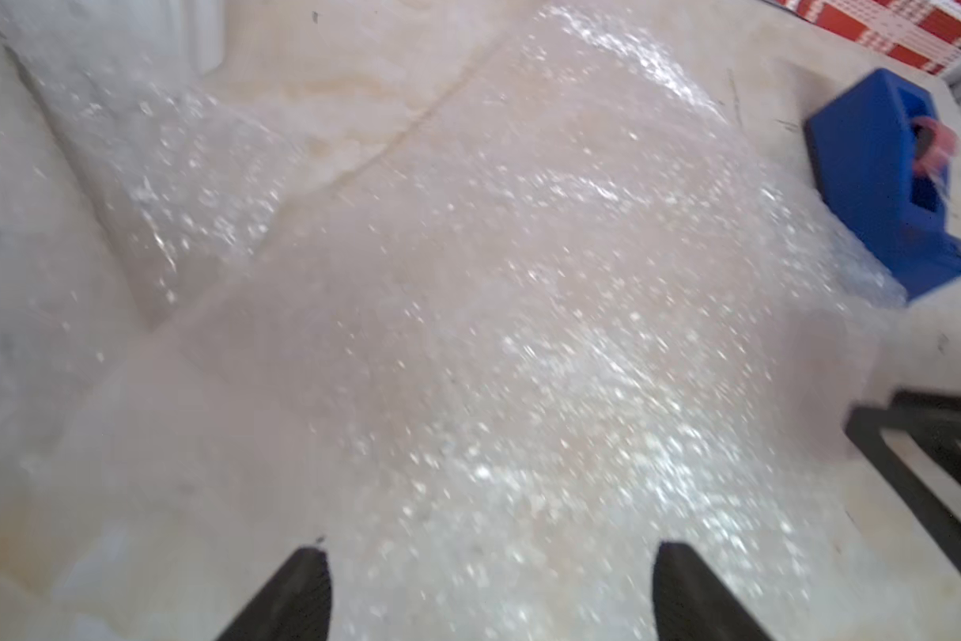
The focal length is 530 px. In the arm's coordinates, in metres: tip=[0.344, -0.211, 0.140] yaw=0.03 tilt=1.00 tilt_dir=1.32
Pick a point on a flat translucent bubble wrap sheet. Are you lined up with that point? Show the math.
Flat translucent bubble wrap sheet: at (543, 337)
Spot straight below the gripper: (349, 568)
Gap right in the image ≈ 0.085 m
Gap up in the image ≈ 0.095 m
Image right, in the arm's axes = (cos(yaw), sin(yaw)) = (cos(0.03), sin(0.03)) = (1.000, 0.030)
Image up, in the arm's axes = (-sin(yaw), cos(yaw)) = (-0.030, 1.000)
Move = gap right × image right + gap up × image up = 0.085 × (1.000, 0.030) + 0.095 × (-0.030, 1.000) = (0.082, 0.098) m
Target = tip + move = (0.344, -0.211) + (0.082, 0.098) = (0.426, -0.113) m
Distance to move = √(0.082² + 0.098²) = 0.128 m
Lined up (within 0.02 m)? 0.128 ≥ 0.02, so no
